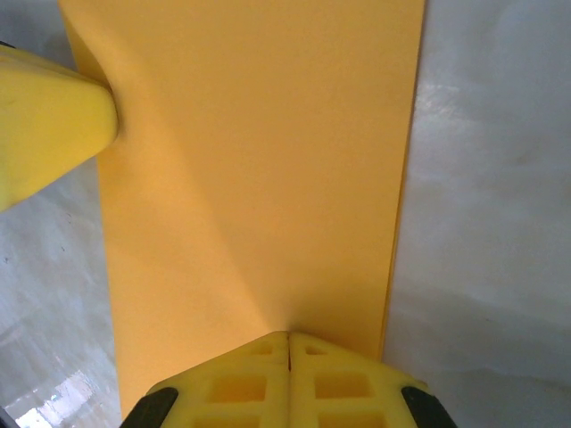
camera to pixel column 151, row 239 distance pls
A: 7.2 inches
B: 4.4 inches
B
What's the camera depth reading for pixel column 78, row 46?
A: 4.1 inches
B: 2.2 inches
A
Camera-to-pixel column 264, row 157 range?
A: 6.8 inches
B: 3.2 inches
B
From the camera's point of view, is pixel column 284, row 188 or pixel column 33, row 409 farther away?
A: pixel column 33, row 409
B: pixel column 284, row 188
A
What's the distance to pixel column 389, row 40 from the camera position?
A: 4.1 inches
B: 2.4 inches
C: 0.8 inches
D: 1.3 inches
B
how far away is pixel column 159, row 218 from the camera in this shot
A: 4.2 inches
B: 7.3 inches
A
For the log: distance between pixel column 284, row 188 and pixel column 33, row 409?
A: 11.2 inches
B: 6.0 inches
A
